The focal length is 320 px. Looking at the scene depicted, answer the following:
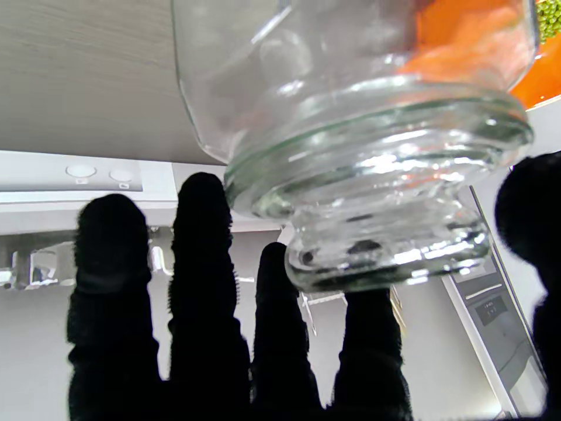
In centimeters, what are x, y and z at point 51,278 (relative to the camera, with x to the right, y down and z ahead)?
(-22.4, 6.6, 29.7)

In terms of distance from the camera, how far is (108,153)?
0.37 meters

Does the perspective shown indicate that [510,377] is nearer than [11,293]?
No

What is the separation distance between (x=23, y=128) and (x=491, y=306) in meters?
0.97

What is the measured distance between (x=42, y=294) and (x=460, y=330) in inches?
28.55

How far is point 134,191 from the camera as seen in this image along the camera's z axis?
0.38m

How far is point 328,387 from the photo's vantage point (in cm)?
41.1

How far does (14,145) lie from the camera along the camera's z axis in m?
0.32

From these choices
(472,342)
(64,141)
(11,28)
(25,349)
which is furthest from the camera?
(472,342)

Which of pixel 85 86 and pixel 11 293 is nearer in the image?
pixel 85 86

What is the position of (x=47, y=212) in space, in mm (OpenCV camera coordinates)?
(-246, 2, 319)

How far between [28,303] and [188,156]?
0.23 m

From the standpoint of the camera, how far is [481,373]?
65.5 centimetres

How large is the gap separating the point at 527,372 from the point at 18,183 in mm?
1061

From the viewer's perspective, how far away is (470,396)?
0.60m

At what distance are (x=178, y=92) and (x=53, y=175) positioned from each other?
186 millimetres

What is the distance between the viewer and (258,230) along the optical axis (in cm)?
45.3

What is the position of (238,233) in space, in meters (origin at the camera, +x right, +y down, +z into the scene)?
(-0.058, 0.031, 0.435)

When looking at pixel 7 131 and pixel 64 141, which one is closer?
pixel 7 131

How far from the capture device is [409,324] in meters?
0.57

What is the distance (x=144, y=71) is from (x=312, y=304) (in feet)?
1.14

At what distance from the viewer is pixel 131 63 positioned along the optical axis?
23.3 cm

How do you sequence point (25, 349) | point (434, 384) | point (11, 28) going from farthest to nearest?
point (434, 384) > point (25, 349) > point (11, 28)
